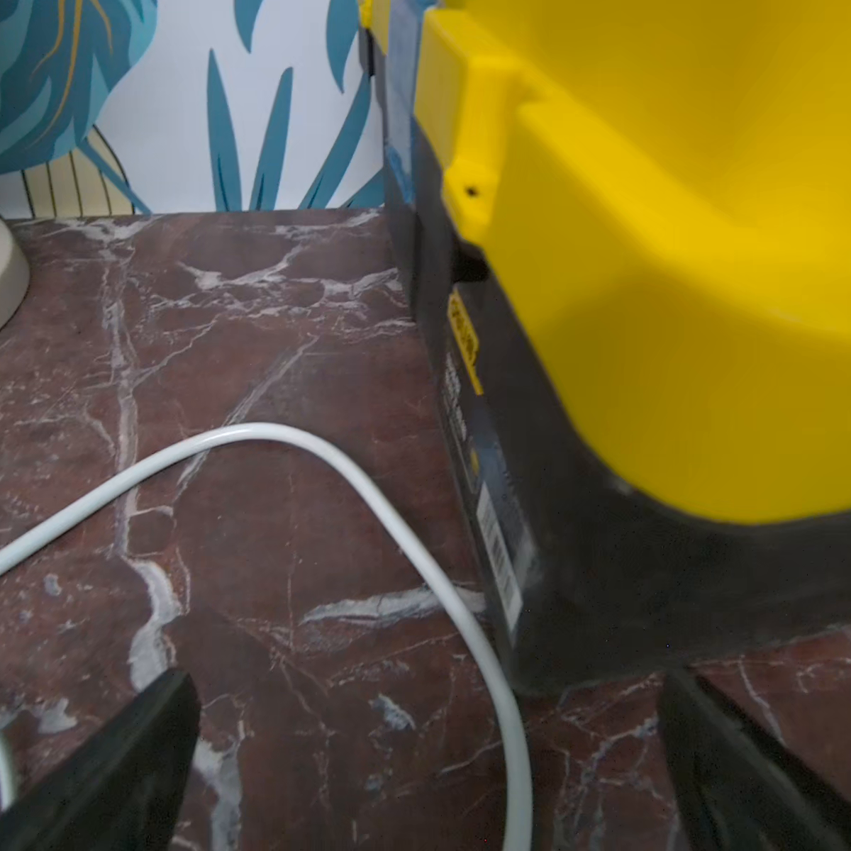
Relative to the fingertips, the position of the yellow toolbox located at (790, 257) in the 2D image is higher.
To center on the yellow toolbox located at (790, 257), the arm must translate right.
